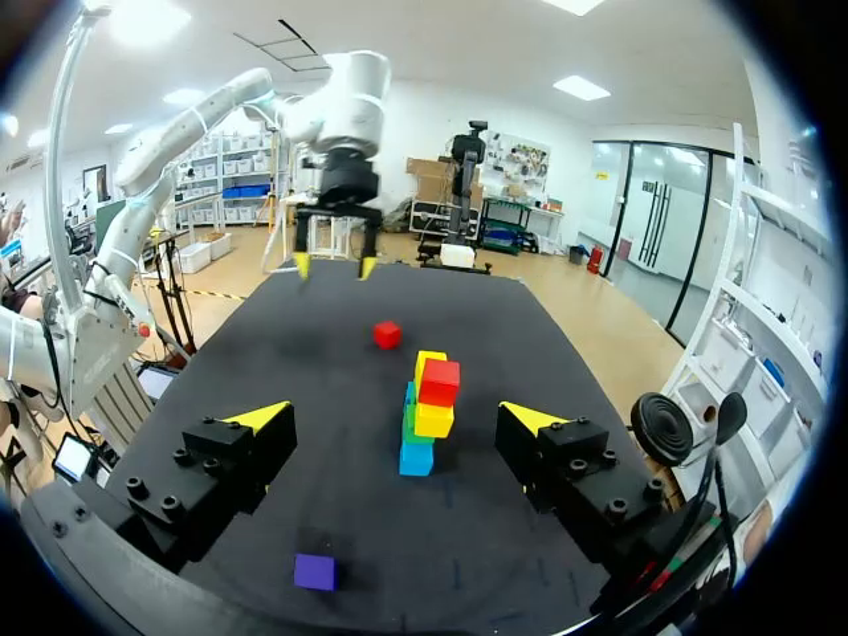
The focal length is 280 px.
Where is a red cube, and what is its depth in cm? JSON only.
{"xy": [440, 378], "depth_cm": 22.2}
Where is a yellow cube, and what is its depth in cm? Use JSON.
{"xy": [433, 420], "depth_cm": 22.6}
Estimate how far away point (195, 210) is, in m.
3.85
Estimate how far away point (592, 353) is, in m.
1.81
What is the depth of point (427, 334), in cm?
48.6
